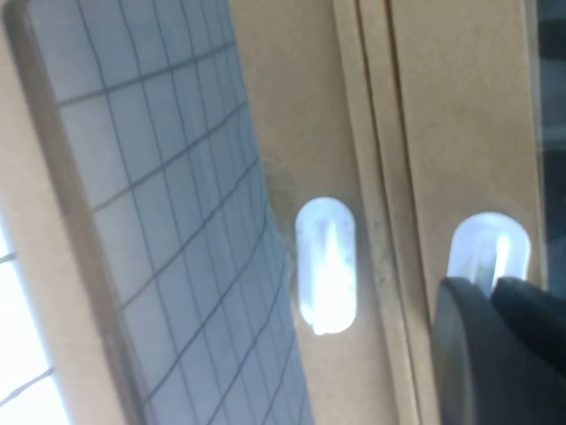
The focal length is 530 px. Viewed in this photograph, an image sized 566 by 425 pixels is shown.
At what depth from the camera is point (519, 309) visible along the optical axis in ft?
0.33

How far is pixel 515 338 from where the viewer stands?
0.288 ft

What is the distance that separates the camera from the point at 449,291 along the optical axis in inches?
4.43

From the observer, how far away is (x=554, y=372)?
0.255 feet

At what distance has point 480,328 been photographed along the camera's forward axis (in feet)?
0.30

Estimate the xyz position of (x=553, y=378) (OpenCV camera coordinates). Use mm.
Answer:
(39, 22, 75)

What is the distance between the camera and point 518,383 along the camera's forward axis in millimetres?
74

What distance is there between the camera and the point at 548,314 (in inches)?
3.77

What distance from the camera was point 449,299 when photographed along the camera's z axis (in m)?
0.11

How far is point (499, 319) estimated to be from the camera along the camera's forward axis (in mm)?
94
